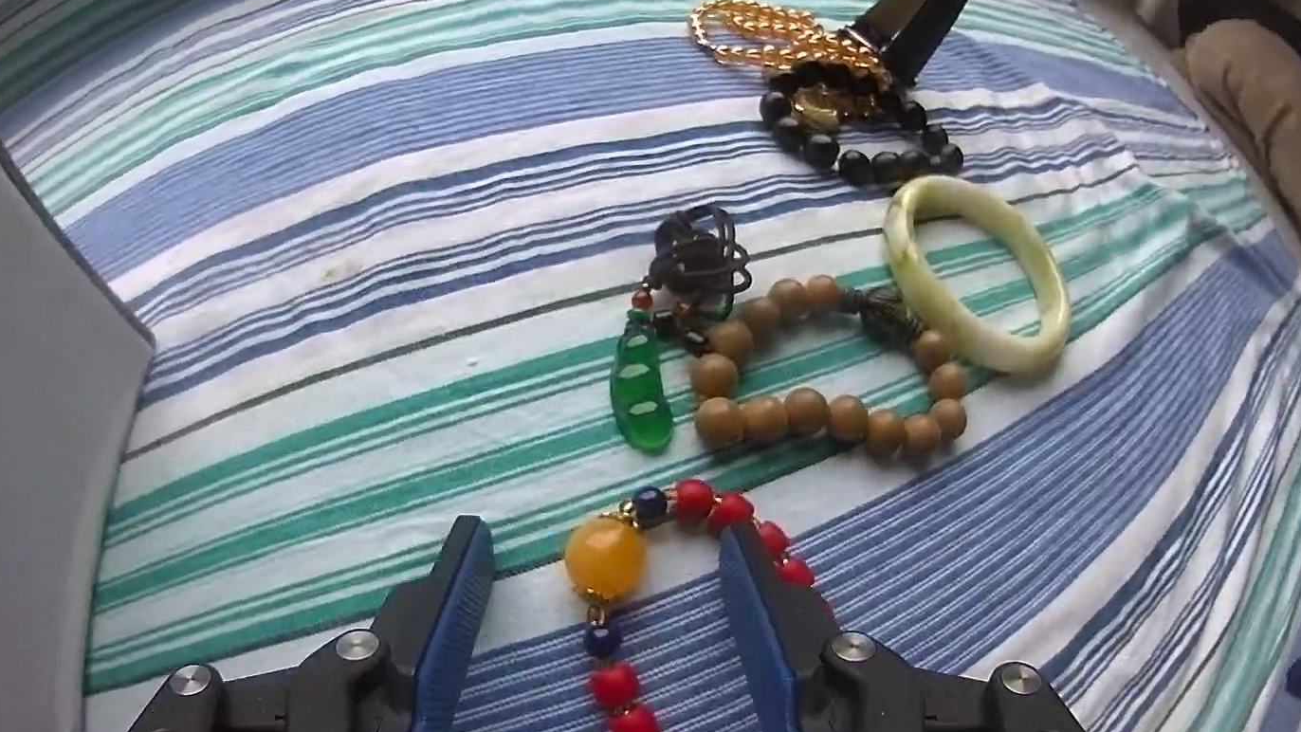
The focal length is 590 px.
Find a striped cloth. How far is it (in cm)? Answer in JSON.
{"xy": [325, 346], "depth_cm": 14.2}
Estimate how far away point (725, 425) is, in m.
0.130
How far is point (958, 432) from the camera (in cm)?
13.4
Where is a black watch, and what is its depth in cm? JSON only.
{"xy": [913, 9], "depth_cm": 17.9}
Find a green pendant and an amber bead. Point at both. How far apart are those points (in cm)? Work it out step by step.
Green pendant: pixel (640, 389), depth: about 13.8 cm
Amber bead: pixel (605, 564), depth: about 11.1 cm
Difference in the image plane: about 3.5 cm
Depth difference = 13.8 - 11.1 = 2.7 cm
Distance = sqrt(difference in the image plane^2 + depth difference^2) = sqrt(3.5^2 + 2.7^2) = 4.4 cm
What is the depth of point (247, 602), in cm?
11.1
